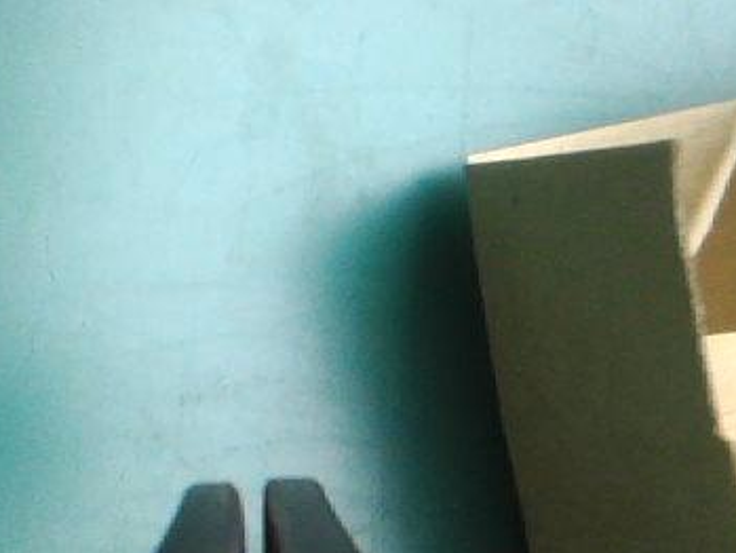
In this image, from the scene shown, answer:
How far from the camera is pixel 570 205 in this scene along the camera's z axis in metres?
0.261

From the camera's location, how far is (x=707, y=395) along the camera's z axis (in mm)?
237

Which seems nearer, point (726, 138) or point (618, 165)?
point (618, 165)

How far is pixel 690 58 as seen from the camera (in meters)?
0.354

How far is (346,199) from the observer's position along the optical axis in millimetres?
304

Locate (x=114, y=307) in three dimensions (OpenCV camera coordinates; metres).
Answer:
(-0.068, 0.008, 0.275)

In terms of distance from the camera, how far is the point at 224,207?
28.9 cm

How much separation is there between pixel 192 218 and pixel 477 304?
0.091 m

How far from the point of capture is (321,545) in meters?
0.099

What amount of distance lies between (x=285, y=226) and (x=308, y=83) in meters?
0.042

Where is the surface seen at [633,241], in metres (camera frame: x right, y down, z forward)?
(0.059, -0.008, 0.245)

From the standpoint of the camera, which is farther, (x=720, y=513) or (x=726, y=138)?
(x=726, y=138)

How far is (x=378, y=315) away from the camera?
0.306 meters

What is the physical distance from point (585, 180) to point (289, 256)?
0.281ft

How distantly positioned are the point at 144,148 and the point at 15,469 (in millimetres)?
92

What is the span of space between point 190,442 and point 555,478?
3.92 inches

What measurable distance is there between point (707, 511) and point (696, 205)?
121 mm

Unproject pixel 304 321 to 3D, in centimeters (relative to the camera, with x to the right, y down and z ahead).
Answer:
(-1.8, 1.3, 29.7)

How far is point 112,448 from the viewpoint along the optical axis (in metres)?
0.273

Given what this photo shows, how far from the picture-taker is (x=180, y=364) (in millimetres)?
282
